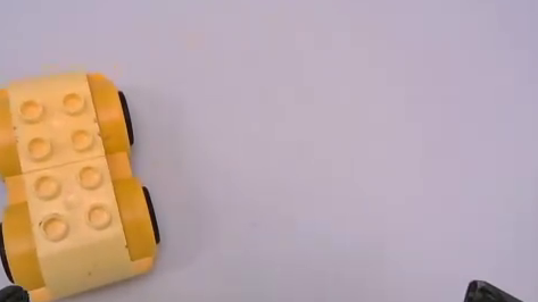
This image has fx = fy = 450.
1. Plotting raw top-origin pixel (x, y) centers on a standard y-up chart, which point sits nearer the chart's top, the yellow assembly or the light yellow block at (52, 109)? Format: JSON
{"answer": "the yellow assembly"}
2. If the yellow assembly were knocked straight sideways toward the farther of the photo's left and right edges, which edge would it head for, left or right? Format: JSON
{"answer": "right"}
